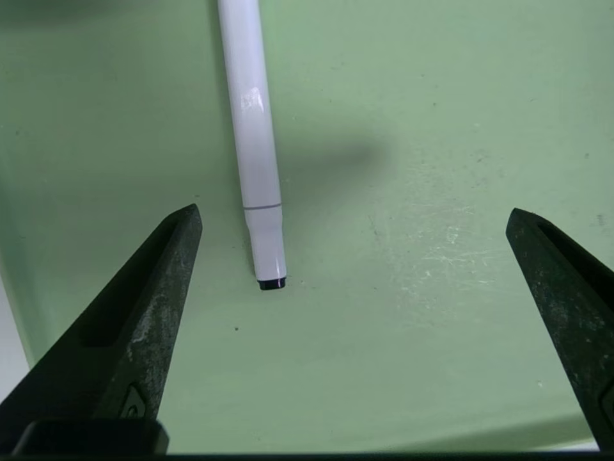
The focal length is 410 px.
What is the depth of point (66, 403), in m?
0.063
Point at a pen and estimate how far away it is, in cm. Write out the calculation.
Position in the image: (252, 141)
Edge pixels: (235, 145), (274, 141)
Size in the image = √((274 - 235)² + (145 - 141)²) = 39 px
Actual size ≈ 1.6 cm
Depth = focal length · actual size / size in the image = 410 · 1.6 / 39 = 16.8 cm
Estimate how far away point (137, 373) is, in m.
0.077
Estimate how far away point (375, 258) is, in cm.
19.5
